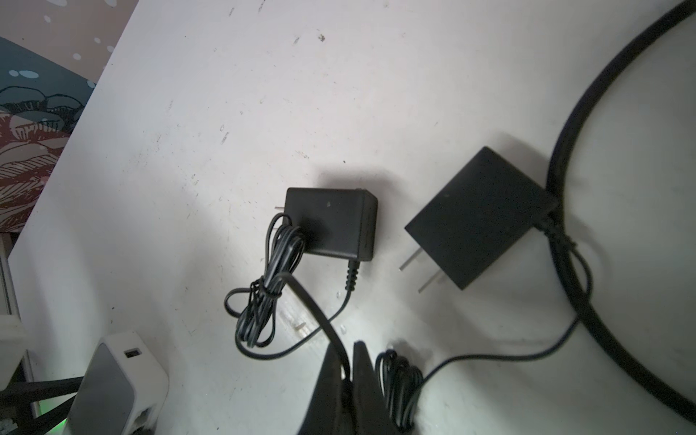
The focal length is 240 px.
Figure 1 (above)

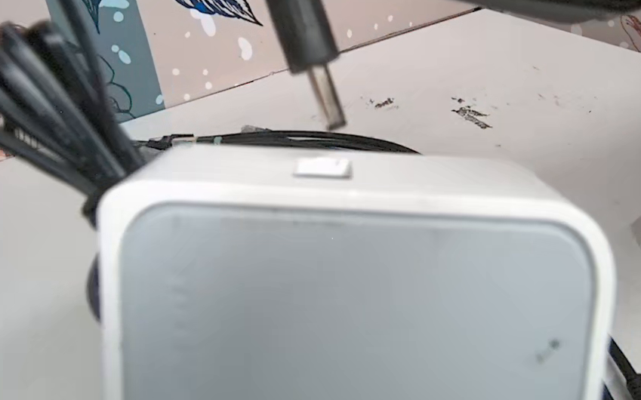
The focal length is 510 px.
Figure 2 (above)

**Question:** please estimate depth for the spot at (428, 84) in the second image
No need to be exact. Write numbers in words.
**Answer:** fifty-seven centimetres

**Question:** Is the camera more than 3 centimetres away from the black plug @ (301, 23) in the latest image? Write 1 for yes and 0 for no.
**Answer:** 1

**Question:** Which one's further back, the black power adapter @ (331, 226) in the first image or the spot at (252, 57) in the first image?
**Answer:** the spot at (252, 57) in the first image

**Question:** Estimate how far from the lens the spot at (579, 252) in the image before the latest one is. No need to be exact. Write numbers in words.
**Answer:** ten centimetres

